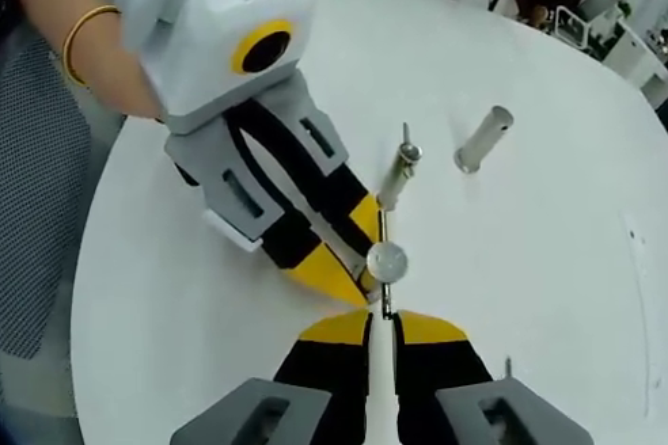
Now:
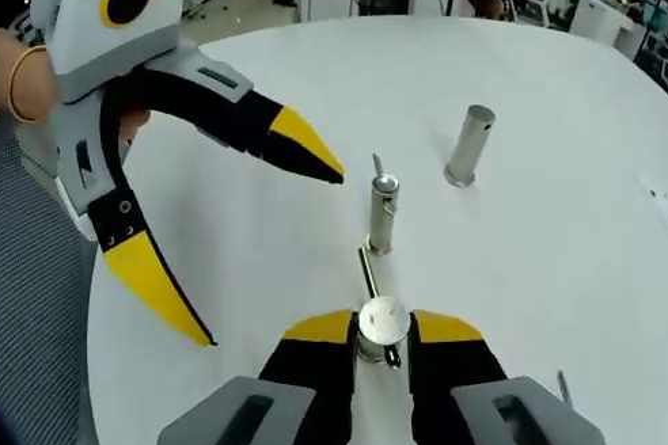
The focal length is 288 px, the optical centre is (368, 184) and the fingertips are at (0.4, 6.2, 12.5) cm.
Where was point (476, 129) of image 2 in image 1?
[494, 127]
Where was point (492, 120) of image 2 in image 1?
[510, 123]
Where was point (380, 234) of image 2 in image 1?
[390, 193]
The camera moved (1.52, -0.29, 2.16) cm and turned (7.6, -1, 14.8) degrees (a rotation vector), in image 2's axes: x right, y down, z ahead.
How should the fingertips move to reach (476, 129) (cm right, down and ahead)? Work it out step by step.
Match in image 1: (494, 127)
Lens distortion: small
Without the rotation = (494, 127) rotated by (-7.6, 1, -14.8) degrees = (483, 135)
Disparity in x = 483 - 476 = 7 px, too small to triangulate
Estimated depth ≈ 17.8 cm
Right of the camera ≈ 7.1 cm
Down from the camera ≈ -3.6 cm
From the fingertips = (right, down, depth) - fingertips = (7.1, -3.6, 17.8) - (0.4, 6.2, 12.5) = (6.7, -9.8, 5.3) cm
Between the fingers? no
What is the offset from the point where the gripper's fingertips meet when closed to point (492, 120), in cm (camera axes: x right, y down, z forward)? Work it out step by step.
Match in image 1: (510, 123)
Lens distortion: too large to triangulate
Estimated depth ≈ 17.1 cm
Right of the camera ≈ 8.0 cm
Down from the camera ≈ -4.1 cm
From the fingertips = (right, down, depth) - fingertips = (8.0, -4.1, 17.1) - (0.4, 6.2, 12.5) = (7.6, -10.3, 4.6) cm
Between the fingers? no
